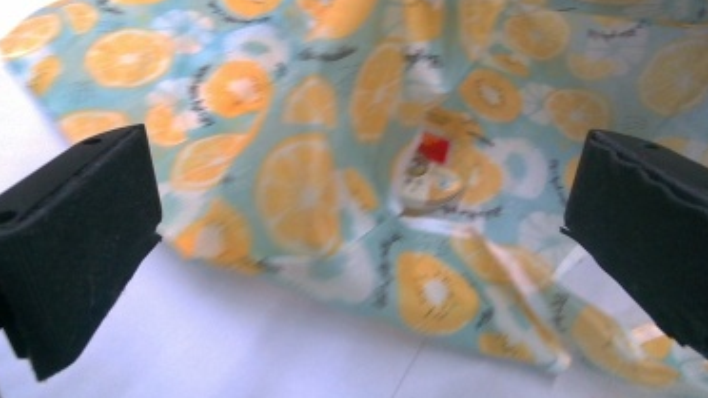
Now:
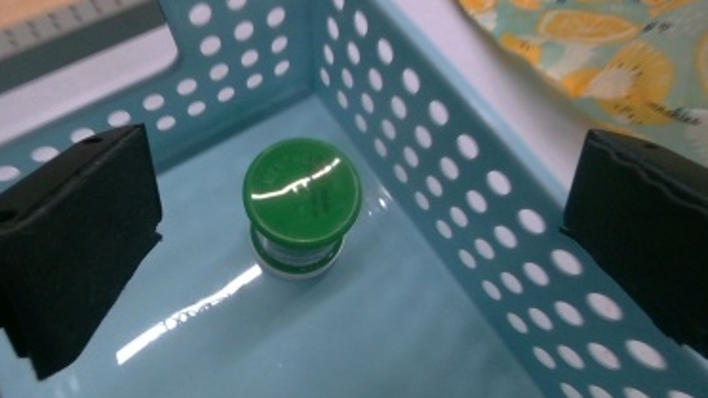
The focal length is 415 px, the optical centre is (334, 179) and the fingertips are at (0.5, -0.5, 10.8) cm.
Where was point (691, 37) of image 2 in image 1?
[250, 189]
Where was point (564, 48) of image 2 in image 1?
[182, 200]
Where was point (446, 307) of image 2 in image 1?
out of view
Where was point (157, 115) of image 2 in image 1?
out of view
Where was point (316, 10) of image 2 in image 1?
out of view
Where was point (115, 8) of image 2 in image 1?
out of view
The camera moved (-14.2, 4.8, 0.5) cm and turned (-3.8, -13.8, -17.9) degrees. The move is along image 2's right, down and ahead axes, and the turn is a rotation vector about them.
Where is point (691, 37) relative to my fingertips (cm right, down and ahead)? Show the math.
Same point in image 1: (250, 189)
Lens distortion: small
With the camera's turn undone = (250, 189) rotated by (3.8, 13.8, 17.9) degrees = (355, 151)
Shift in x = 355 - 691 = -336 px
Pixels from centre = 355 - 334 = 21 px
Depth = (focal length * move right - pixels from centre * move ahead) / shift = (415 * (-14.2) - 21 * 0.5) / (-336) = (-5893 - 10.5) / (-336) = -5903.5 / (-336) = 17.6 cm
Right of the camera ≈ 15.3 cm
Down from the camera ≈ -6.1 cm
From the fingertips = (right, down, depth) - fingertips = (15.3, -6.1, 17.6) - (0.5, -0.5, 10.8) = (14.8, -5.6, 6.8) cm
Between the fingers? no
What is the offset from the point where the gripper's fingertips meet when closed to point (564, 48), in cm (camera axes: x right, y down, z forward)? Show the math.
Same point in image 1: (182, 200)
Lens distortion: small
With the camera's turn undone = (182, 200) rotated by (3.8, 13.8, 17.9) degrees = (291, 142)
Shift in x = 291 - 564 = -273 px
Pixels from centre = 291 - 334 = -43 px
Depth = (focal length * move right - pixels from centre * move ahead) / shift = (415 * (-14.2) - (-43) * 0.5) / (-273) = (-5893 - (-21.5)) / (-273) = -5871.5 / (-273) = 21.5 cm
Right of the camera = (x - centre x) * depth / focal length = (564 - 334) * 21.5 / 415 = 11.9 cm
Down from the camera = (y - centre y) * depth / focal length = (48 - 179) * 21.5 / 415 = -6.8 cm
From the fingertips = (right, down, depth) - fingertips = (11.9, -6.8, 21.5) - (0.5, -0.5, 10.8) = (11.4, -6.3, 10.7) cm
Between the fingers? no
